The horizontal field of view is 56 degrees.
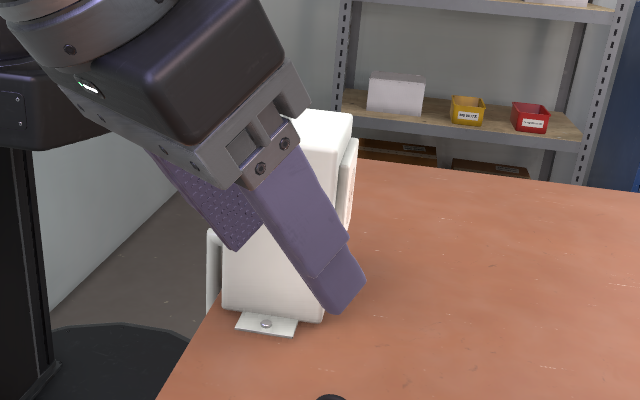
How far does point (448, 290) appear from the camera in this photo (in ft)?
1.943

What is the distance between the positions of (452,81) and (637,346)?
2051mm

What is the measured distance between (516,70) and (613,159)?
0.508 metres

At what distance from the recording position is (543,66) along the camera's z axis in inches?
94.15

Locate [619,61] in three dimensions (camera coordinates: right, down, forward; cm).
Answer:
(116.6, -53.9, 233.7)

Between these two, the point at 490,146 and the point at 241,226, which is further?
the point at 490,146

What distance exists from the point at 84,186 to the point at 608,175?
1.886 m

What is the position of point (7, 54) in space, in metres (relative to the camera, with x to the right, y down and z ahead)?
(-0.317, -0.148, 0.610)

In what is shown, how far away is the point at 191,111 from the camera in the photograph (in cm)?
18.1

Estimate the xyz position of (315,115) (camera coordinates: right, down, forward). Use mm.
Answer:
(-4, -77, 547)

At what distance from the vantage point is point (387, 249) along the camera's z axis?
0.664 meters

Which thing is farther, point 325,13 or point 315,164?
point 325,13

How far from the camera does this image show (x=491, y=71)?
7.968 feet

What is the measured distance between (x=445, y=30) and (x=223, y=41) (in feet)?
7.760

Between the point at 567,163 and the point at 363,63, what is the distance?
0.953m

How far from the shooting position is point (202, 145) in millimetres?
188

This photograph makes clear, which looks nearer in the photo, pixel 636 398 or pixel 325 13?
pixel 636 398

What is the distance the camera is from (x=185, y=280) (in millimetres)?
2004

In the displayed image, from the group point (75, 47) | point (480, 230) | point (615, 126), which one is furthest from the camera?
point (615, 126)

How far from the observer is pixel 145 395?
1132 millimetres

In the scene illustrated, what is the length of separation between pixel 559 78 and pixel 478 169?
1.609 feet

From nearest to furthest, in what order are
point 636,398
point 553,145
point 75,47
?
point 75,47 → point 636,398 → point 553,145

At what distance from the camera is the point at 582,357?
0.507 meters
